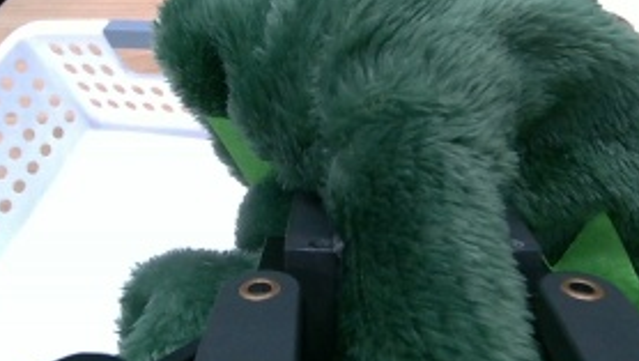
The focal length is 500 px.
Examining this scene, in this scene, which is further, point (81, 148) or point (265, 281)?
point (81, 148)

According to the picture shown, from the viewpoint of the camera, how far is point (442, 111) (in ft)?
0.238

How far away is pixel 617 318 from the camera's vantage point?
0.205 feet

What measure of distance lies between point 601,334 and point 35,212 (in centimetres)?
35.5

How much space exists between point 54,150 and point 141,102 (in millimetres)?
69

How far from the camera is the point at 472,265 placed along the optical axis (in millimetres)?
66

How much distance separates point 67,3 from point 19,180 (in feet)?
0.801

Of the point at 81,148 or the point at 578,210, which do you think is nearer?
the point at 578,210

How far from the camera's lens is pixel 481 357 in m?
0.062

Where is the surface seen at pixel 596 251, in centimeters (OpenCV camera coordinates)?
(5.0, 1.3, 8.6)

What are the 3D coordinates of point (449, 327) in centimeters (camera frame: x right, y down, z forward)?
(1.7, 1.9, 6.4)

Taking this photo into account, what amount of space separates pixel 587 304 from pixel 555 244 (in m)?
0.028

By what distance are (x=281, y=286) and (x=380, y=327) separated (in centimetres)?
1.5

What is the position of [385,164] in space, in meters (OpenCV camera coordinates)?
(0.010, -0.002, 0.073)

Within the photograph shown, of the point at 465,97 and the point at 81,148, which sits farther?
the point at 81,148

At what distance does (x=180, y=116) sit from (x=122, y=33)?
6.2cm

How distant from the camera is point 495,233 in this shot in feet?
0.226

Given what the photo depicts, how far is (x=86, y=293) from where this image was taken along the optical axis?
293mm

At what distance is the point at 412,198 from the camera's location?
7.0 cm

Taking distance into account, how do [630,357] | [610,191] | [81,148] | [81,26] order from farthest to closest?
[81,148]
[81,26]
[610,191]
[630,357]

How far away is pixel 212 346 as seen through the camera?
0.062 meters

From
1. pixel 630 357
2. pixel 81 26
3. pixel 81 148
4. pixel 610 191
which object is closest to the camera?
pixel 630 357

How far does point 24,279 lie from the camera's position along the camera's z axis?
309 millimetres
